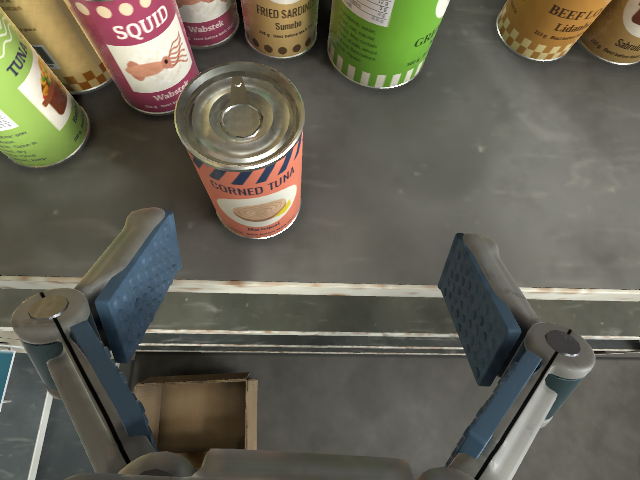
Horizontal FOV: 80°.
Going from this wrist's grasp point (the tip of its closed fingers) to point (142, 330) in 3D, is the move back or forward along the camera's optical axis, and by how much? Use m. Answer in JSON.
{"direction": "back", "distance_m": 0.024}

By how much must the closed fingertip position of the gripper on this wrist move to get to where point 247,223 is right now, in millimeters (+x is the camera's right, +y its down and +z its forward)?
(-37, -12, 71)

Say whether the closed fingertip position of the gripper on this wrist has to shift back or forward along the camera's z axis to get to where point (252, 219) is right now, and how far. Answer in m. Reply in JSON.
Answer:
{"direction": "forward", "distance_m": 0.065}

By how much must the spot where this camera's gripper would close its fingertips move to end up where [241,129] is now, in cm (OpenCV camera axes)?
(-3.1, -5.0, 2.4)

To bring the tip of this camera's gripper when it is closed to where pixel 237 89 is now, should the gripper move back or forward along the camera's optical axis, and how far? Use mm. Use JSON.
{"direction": "forward", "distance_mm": 28}

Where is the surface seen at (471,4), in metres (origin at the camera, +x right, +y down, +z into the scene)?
(0.122, -0.189, 0.308)

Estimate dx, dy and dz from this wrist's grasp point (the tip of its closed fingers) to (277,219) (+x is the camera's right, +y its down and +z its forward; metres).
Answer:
(-0.021, -0.015, 0.075)

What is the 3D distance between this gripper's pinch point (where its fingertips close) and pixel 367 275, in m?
0.100

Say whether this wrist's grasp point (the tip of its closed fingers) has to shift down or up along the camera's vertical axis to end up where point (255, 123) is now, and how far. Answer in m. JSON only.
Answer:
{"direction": "up", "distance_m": 0.052}

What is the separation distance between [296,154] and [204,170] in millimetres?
40

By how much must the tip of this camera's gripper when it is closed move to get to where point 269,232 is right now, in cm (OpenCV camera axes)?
(-2.7, -0.8, 8.8)

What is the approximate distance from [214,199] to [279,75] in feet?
0.223

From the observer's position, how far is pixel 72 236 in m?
0.226

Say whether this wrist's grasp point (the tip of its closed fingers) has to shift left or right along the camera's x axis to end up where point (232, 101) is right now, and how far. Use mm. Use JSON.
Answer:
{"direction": "left", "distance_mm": 35}

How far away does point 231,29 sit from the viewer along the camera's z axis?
27.5 cm

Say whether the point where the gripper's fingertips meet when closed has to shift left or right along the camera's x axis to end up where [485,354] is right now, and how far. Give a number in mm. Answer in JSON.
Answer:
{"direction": "right", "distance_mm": 48}

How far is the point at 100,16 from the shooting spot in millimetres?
184

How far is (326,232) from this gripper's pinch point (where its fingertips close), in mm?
101

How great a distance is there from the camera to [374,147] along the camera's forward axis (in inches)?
10.18

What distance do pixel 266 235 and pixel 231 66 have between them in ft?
0.311
